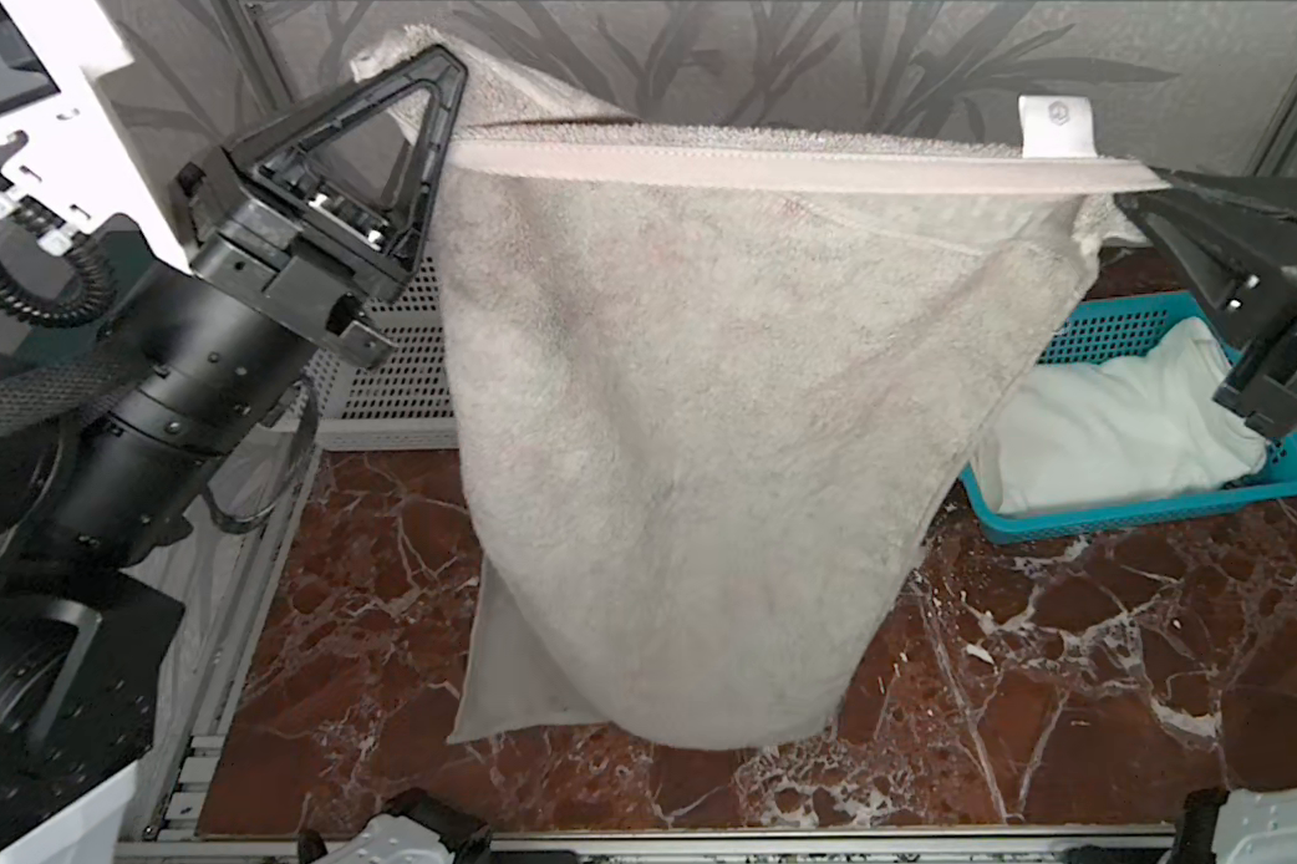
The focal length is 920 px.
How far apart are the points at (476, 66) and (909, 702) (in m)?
0.741
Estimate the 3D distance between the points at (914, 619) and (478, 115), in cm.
73.6
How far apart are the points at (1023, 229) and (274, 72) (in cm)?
94.8
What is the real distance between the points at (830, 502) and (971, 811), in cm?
38.8
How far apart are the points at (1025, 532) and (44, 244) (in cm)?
86.5
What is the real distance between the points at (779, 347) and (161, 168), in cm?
73.6
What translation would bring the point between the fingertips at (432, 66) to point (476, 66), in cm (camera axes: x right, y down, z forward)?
1.5, -0.1, 0.3
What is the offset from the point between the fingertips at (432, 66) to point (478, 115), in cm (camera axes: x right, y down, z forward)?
1.4, 1.5, 0.9
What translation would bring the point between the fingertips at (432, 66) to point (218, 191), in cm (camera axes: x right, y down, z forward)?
-4.7, 5.3, -5.2
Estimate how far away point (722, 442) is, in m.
0.571
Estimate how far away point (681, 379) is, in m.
0.521
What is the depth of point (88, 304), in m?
0.292
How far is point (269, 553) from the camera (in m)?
0.992
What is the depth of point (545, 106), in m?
0.352
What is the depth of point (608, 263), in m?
0.452
